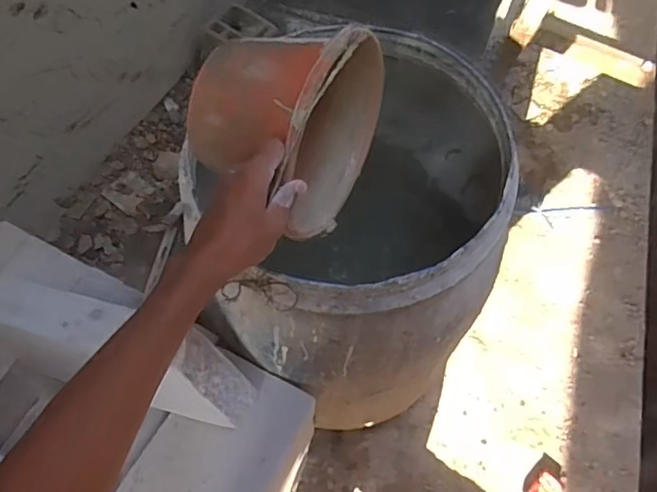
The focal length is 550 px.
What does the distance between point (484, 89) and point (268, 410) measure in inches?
24.76

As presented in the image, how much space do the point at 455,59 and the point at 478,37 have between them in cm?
157.3

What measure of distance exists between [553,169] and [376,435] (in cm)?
130.2

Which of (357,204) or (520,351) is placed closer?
(357,204)

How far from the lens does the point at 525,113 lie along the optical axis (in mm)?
2326

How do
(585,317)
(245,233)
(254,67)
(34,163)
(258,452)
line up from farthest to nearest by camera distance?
(585,317), (34,163), (258,452), (254,67), (245,233)

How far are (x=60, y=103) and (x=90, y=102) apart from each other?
136 millimetres

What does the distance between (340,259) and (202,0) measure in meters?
1.394

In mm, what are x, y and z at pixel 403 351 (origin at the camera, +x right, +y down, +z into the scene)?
(117, 163, 862)

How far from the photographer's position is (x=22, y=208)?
1603 mm

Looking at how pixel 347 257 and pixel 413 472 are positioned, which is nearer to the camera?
pixel 347 257

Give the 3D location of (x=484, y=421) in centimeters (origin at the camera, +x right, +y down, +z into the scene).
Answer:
(43.2, 48.8, 155.5)

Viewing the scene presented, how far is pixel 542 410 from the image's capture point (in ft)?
5.262

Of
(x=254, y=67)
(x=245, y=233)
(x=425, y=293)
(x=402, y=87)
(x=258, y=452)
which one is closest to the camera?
(x=245, y=233)

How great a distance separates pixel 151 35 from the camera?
192.5 cm

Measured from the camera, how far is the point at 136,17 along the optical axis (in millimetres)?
1822

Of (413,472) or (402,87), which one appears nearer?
(402,87)

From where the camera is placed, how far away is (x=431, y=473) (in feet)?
4.831

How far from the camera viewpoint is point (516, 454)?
1505 millimetres

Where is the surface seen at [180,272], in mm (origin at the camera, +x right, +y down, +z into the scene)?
(-123, 22, 450)

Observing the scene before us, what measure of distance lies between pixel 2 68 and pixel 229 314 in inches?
41.47

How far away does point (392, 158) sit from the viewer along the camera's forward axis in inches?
49.11

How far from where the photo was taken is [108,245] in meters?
1.725
